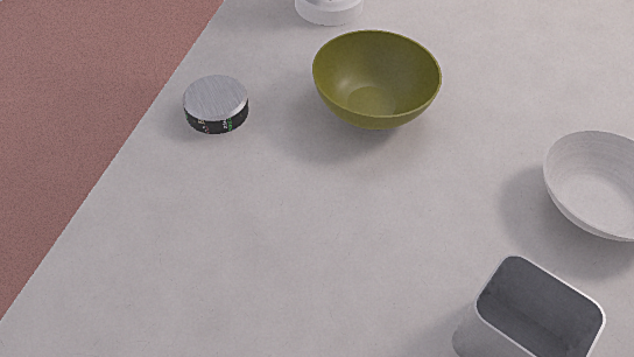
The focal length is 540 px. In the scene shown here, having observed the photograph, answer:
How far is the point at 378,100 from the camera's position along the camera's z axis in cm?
75.2

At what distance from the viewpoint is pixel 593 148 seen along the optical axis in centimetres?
68.2

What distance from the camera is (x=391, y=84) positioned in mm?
768

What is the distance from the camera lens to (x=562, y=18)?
2.910ft

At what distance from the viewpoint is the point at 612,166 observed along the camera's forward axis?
0.681 m

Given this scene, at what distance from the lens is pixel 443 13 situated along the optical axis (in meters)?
0.885

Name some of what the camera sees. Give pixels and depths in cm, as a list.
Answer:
- bowl [613, 186]: 67.7 cm
- bin [534, 324]: 56.8 cm
- can [216, 104]: 69.5 cm

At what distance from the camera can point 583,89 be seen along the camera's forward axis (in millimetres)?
787
